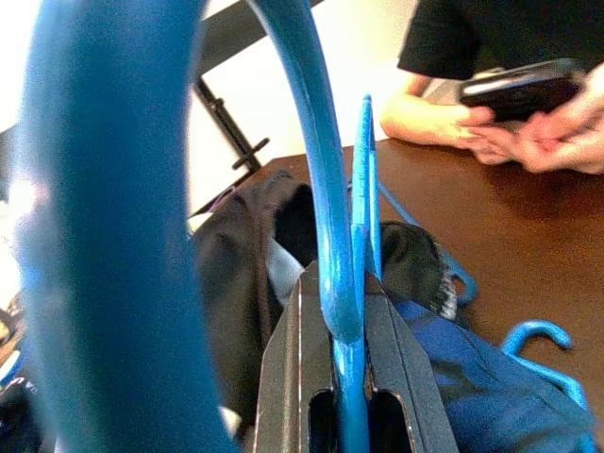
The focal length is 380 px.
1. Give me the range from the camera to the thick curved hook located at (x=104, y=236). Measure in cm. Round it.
about 4 cm
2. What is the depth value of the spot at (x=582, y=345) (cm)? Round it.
about 22 cm
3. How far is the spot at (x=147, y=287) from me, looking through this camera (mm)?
about 45 mm
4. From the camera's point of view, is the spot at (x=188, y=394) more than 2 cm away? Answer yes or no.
yes
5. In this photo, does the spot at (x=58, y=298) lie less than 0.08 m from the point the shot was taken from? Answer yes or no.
yes
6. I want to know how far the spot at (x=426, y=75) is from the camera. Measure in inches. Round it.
about 24 in
